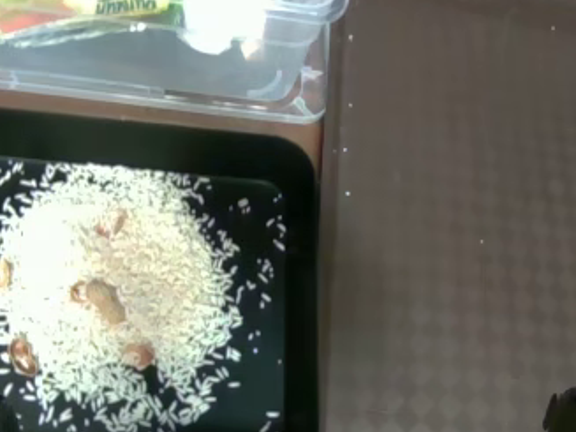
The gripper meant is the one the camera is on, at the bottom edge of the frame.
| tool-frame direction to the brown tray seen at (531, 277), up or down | down |
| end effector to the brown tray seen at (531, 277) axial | 25.1cm |
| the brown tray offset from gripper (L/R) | right by 16.6cm |
